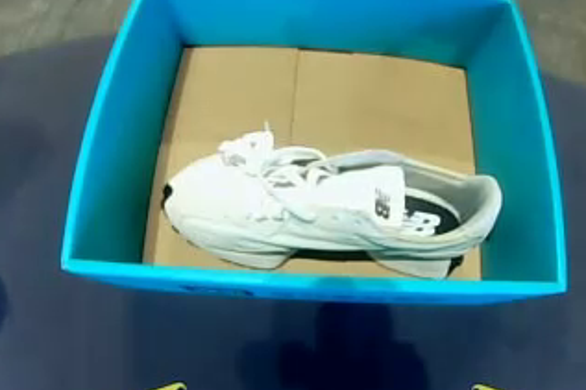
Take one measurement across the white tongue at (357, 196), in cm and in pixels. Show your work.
Actual size ≈ 7.0 cm
Edge pixels: (311, 196), (403, 196)
Size in the image = 403 - 311 = 92 px
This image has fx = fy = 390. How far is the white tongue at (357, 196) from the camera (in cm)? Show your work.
Distance = focal length · actual size / size in the image = 390 · 7.0 / 92 = 29.7 cm
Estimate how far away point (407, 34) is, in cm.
38.7
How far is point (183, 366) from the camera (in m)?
0.354
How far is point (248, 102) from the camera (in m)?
0.403
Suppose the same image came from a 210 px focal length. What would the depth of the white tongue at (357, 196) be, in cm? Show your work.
Distance = focal length · actual size / size in the image = 210 · 7.0 / 92 = 16.0 cm
